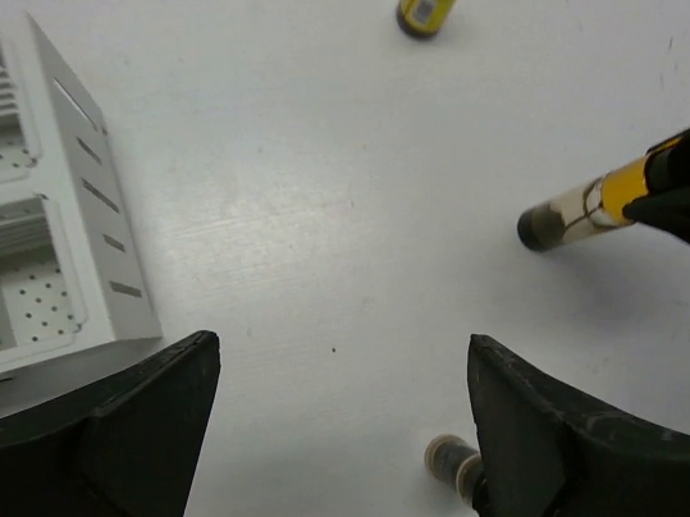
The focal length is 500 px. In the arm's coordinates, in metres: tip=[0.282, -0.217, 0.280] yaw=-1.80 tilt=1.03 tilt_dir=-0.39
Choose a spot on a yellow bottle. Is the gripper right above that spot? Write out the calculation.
Yellow bottle: pixel (424, 7)
Going straight down, the gripper lands at: (273, 345)
Gap right in the picture ≈ 0.114 m
Gap up in the picture ≈ 0.280 m
Picture right, in the arm's axes = (cos(yaw), sin(yaw)) = (cos(-1.80), sin(-1.80)) = (-0.227, -0.974)
Picture up, in the arm's axes = (-sin(yaw), cos(yaw)) = (0.974, -0.227)
Move = gap right × picture right + gap up × picture up = 0.114 × (-0.227, -0.974) + 0.280 × (0.974, -0.227) = (0.247, -0.175) m
Goal = tip + move = (0.282, -0.217) + (0.247, -0.175) = (0.529, -0.392) m
Length of the move = √(0.247² + (-0.175)²) = 0.303 m
Lined up (within 0.02 m)? 0.303 ≥ 0.02, so no
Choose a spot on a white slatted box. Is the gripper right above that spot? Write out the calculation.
White slatted box: pixel (51, 282)
Going straight down, the gripper lands at: (273, 345)
Gap right in the picture ≈ -0.163 m
Gap up in the picture ≈ 0.045 m
Picture right, in the arm's axes = (cos(yaw), sin(yaw)) = (cos(-1.80), sin(-1.80)) = (-0.227, -0.974)
Picture up, in the arm's axes = (-sin(yaw), cos(yaw)) = (0.974, -0.227)
Move = gap right × picture right + gap up × picture up = -0.163 × (-0.227, -0.974) + 0.045 × (0.974, -0.227) = (0.081, 0.149) m
Goal = tip + move = (0.282, -0.217) + (0.081, 0.149) = (0.363, -0.068) m
Length of the move = √(0.081² + 0.149²) = 0.170 m
Lined up (within 0.02 m)? 0.170 ≥ 0.02, so no
